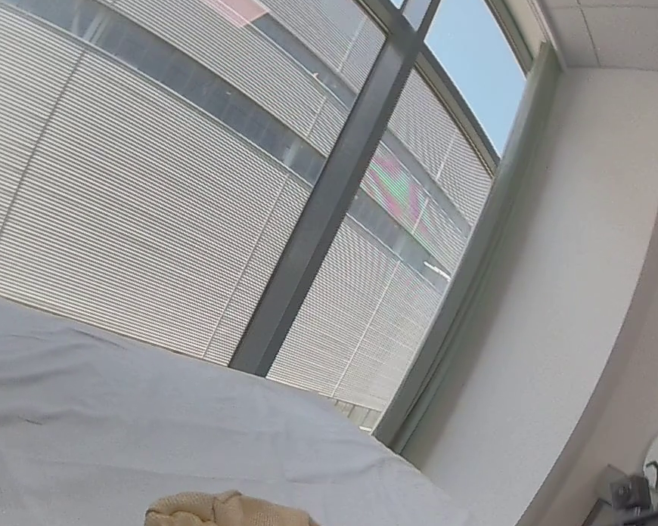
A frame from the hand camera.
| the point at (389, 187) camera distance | 181 cm |
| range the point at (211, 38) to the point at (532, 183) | 194 cm |
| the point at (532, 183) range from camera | 233 cm |
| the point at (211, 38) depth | 122 cm |
